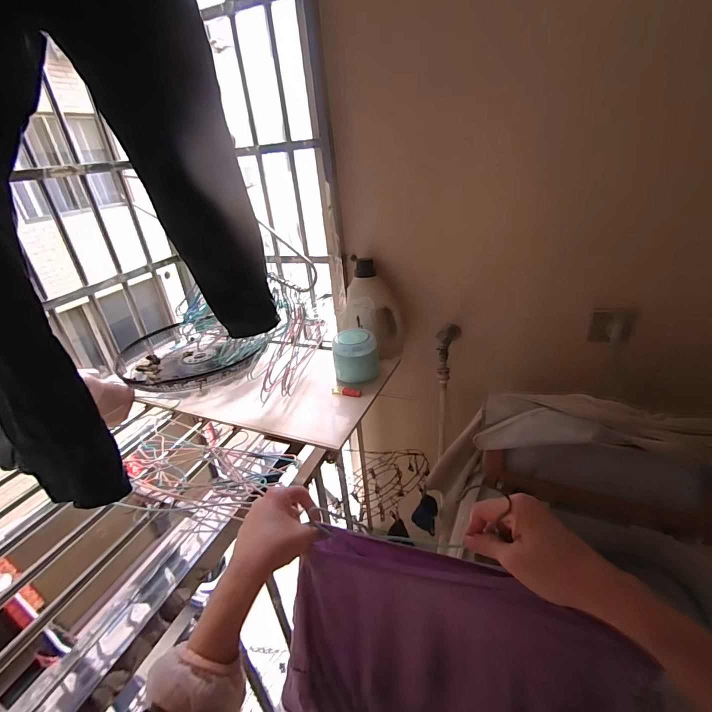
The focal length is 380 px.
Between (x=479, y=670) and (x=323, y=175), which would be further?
(x=323, y=175)

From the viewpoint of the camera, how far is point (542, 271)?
1077 mm

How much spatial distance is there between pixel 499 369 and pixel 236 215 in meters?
0.884

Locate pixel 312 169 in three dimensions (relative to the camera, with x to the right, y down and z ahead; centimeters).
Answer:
(-12.0, -51.8, 106.6)

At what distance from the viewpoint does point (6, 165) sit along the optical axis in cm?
67.8

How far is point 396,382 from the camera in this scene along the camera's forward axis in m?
1.360

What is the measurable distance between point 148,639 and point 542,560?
578 millimetres

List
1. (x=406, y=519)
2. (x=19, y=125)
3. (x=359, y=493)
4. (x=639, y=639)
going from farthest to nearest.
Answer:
(x=359, y=493)
(x=406, y=519)
(x=19, y=125)
(x=639, y=639)

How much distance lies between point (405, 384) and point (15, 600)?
3.543ft

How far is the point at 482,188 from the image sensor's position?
3.655ft

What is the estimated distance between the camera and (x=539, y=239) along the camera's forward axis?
1078mm

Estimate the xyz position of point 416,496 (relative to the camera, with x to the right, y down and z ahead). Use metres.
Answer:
(0.162, 0.378, 1.032)

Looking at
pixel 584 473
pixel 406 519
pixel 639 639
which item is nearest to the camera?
pixel 639 639

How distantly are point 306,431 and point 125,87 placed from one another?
2.553 ft

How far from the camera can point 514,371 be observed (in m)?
1.183

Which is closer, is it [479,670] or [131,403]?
[479,670]

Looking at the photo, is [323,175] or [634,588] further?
[323,175]

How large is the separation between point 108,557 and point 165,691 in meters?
0.475

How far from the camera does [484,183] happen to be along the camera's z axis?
111.2 centimetres

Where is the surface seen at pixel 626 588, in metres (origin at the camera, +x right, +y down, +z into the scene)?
(0.215, 0.185, 0.306)

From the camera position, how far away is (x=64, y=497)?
0.514 meters

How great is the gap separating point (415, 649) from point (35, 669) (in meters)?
0.569

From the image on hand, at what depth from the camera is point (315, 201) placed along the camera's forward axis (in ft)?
3.642
